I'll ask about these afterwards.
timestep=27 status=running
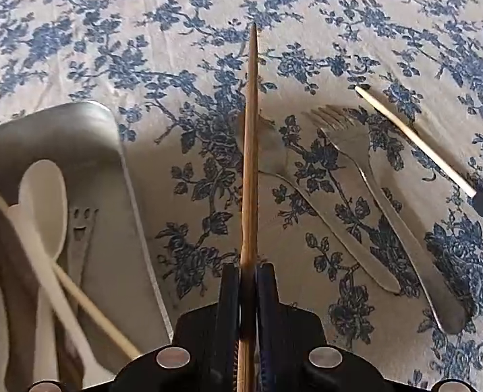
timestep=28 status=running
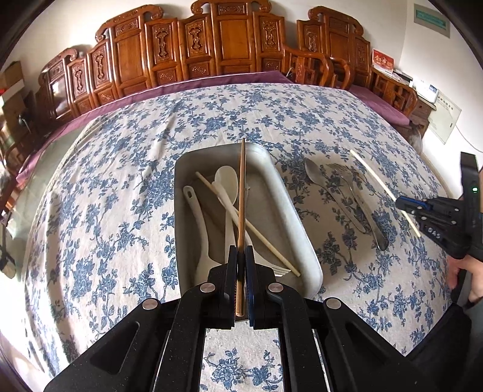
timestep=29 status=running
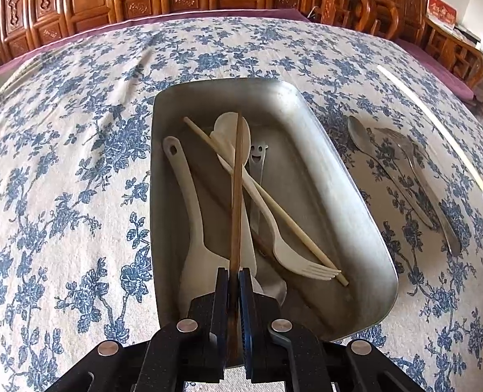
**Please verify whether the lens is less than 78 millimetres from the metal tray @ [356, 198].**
no

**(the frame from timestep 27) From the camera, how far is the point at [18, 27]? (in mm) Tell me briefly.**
Estimated at 356 millimetres.

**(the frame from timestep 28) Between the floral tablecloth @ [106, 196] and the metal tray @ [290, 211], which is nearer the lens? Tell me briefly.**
Looks like the metal tray.

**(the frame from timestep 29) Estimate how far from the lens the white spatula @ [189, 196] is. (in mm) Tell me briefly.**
Around 190 millimetres.

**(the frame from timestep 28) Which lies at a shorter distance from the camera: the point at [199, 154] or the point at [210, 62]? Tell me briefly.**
The point at [199, 154], it seems.

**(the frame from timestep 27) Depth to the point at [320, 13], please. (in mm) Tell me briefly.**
The depth is 355 millimetres.

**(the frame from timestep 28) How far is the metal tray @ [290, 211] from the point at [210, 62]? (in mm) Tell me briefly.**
Close to 1206 millimetres.

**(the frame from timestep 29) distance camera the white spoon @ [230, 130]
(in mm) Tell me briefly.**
Around 213 millimetres.

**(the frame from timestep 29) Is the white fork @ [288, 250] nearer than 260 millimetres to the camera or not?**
yes

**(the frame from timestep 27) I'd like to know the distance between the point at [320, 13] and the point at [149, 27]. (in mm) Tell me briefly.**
About 158 millimetres, straight-line.

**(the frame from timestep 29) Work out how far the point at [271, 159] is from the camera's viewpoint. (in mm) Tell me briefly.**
226 millimetres from the camera.

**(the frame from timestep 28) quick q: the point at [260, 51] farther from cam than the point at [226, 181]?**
yes

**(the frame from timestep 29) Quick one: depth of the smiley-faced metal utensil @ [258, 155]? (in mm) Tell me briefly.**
Approximately 223 millimetres.

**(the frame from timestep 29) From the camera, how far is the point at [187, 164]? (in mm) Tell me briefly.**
Roughly 203 millimetres.

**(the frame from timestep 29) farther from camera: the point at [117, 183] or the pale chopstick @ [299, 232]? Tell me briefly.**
the point at [117, 183]

